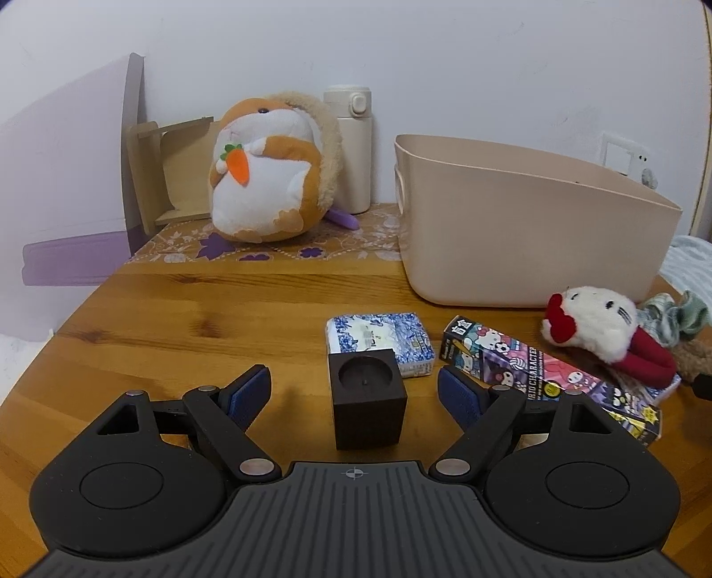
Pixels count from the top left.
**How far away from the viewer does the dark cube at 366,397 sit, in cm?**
13.8cm.

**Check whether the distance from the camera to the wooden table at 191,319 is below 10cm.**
No.

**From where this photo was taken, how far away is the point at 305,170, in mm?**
318mm.

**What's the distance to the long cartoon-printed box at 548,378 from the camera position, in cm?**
16.7cm.

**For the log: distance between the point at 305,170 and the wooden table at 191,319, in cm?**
18.2cm.

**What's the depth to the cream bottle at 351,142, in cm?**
40.0cm.

